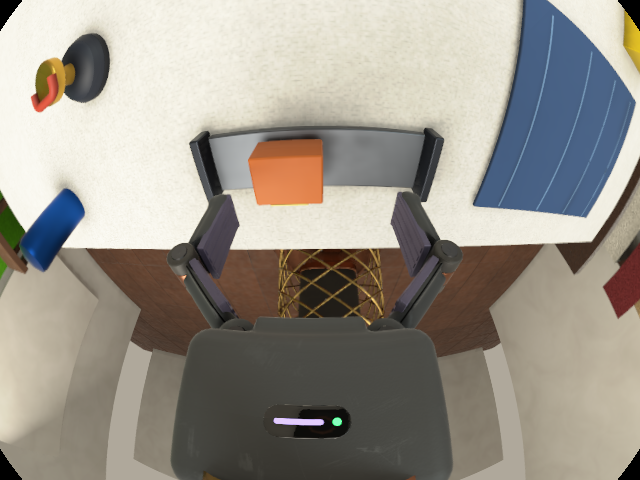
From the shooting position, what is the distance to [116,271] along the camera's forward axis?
1609 millimetres

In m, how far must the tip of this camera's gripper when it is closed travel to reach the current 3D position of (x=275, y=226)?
0.143

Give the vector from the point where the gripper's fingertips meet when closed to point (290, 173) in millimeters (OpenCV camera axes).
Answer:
(-19, -30, 32)

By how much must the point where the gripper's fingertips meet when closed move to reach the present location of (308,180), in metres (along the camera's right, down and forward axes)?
(-0.005, -0.026, 0.036)

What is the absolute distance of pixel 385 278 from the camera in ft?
5.255

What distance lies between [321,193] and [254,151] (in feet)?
0.207

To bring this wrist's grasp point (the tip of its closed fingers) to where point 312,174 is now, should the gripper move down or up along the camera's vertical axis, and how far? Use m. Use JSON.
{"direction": "up", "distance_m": 0.029}

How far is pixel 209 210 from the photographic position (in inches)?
4.52

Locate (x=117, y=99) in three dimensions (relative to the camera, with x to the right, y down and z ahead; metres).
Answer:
(-0.207, -0.144, 0.138)

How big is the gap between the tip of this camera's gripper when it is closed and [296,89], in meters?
0.108

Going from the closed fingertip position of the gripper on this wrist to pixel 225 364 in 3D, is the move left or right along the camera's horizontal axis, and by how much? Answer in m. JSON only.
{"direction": "left", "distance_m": 0.020}

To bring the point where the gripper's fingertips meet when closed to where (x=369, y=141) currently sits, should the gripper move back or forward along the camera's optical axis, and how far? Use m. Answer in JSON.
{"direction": "forward", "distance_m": 0.052}

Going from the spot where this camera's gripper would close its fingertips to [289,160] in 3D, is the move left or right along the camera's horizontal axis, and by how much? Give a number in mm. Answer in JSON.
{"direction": "left", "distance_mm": 19}

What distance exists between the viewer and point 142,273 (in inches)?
63.09

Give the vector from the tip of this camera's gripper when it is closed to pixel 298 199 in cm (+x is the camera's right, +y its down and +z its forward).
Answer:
(-1.4, -1.3, 4.9)

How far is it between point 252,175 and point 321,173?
0.053 m

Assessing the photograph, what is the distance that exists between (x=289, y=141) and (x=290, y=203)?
0.052 metres

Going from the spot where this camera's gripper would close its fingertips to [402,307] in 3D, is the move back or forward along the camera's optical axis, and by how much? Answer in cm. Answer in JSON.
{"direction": "back", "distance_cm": 5.8}

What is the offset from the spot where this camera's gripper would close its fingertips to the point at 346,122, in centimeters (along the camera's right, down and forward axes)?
(2.7, -8.3, 4.7)

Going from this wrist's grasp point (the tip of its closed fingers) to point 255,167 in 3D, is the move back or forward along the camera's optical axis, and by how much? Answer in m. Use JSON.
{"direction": "forward", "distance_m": 0.027}
